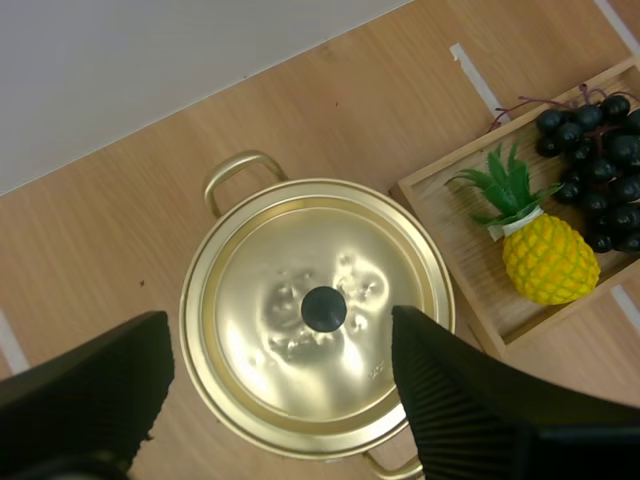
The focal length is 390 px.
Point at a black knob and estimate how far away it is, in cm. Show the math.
Pixel: (324, 309)
Endpoints: (324, 286), (324, 332)
Apparent size = 332 - 286 = 46 px
True size ~ 2.6 cm
Depth = focal length * true size / apparent size = 390 * 2.6 / 46 = 22.0 cm
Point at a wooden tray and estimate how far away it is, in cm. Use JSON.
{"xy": [456, 215], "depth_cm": 33.0}
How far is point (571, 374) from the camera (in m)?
0.325
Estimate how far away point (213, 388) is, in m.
0.231
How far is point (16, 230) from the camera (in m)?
0.307
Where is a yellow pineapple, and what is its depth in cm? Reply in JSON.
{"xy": [545, 256], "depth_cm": 27.4}
